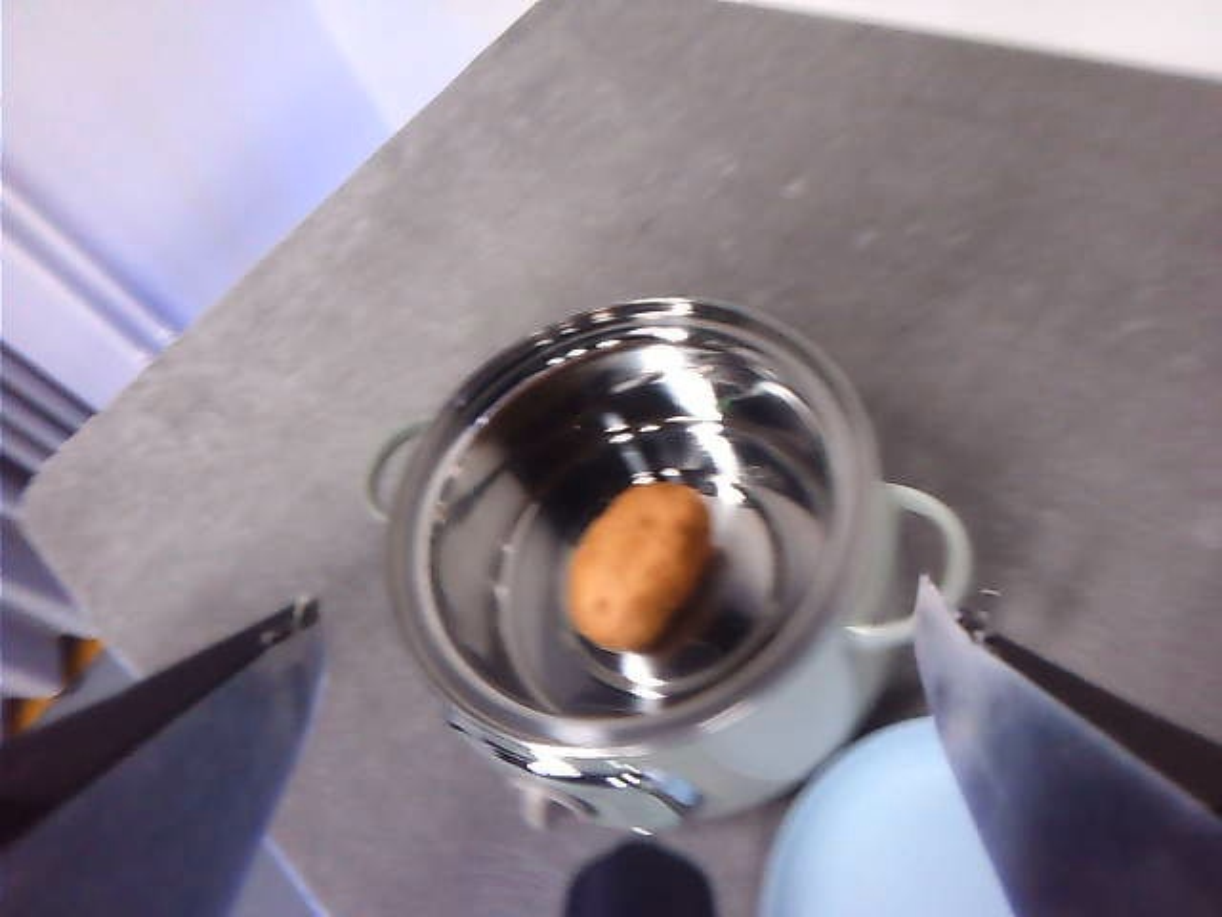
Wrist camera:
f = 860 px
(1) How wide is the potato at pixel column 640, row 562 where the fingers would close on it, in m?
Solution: 0.065 m
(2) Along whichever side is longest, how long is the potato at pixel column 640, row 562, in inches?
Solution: 3.6 in
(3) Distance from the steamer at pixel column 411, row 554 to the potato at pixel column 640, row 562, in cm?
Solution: 11.2 cm
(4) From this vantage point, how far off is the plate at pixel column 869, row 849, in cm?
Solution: 41.2 cm
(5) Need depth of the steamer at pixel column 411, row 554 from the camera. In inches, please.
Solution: 16.5 in
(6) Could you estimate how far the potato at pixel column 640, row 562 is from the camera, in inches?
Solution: 16.4 in
